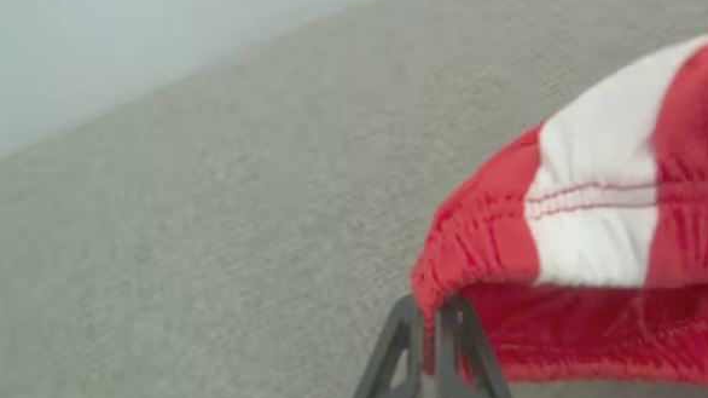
1. Which is farther out, the spot at pixel column 444, row 162 or the spot at pixel column 277, row 336?
(1) the spot at pixel column 277, row 336
(2) the spot at pixel column 444, row 162
(2) the spot at pixel column 444, row 162
2. Which of the spot at pixel column 272, row 64 and the spot at pixel column 70, row 378 is the camera farther from?
(1) the spot at pixel column 70, row 378
(2) the spot at pixel column 272, row 64
(2) the spot at pixel column 272, row 64
3. If you stretched a string from the spot at pixel column 189, row 346 straight to the spot at pixel column 277, row 336, how long would it be?
(1) 2.8 cm
(2) 0.4 cm
(3) 1.5 cm
(4) 0.8 cm
(1) 2.8 cm
4. How far does the spot at pixel column 359, row 248 lie from the point of view of this shot?
(1) 6.0 cm
(2) 33.5 cm
(3) 10.6 cm
(4) 18.9 cm
(4) 18.9 cm
5. Determine whether the spot at pixel column 148, row 340 is located at a distance greater than 10 cm from the camera.
(1) No
(2) Yes
(2) Yes
6. Estimate the distance from the camera to the spot at pixel column 189, row 346.
(1) 33.7 cm
(2) 18.1 cm
(3) 117.0 cm
(4) 62.8 cm
(2) 18.1 cm
